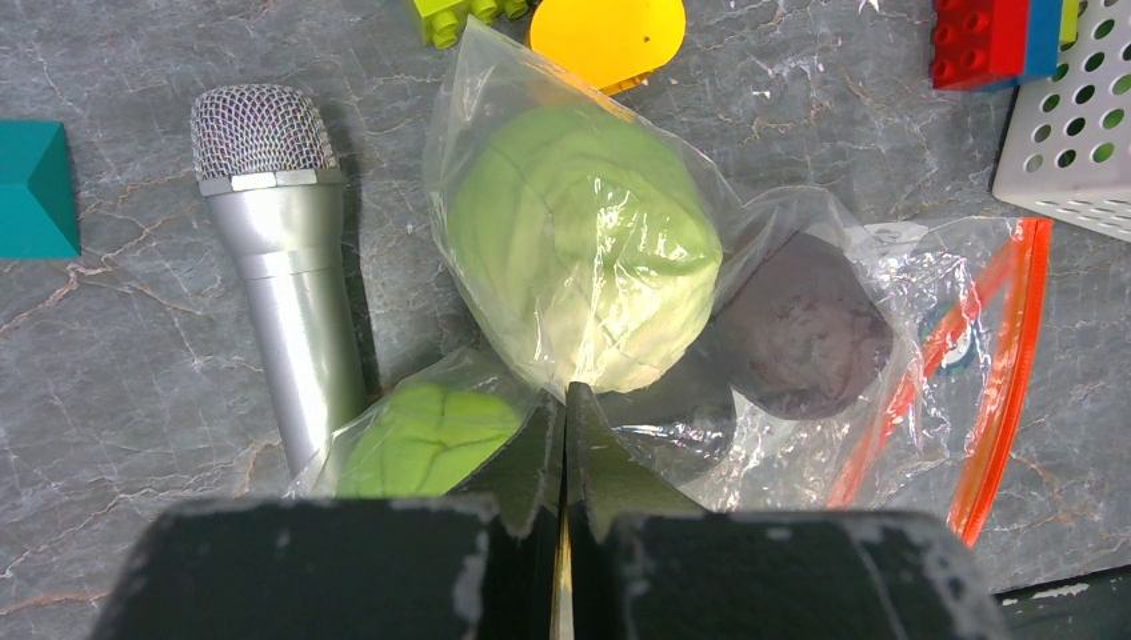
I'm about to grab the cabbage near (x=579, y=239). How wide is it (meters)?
approximately 0.068m

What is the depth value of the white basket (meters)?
approximately 0.266m

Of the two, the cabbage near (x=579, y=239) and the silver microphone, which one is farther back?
the silver microphone

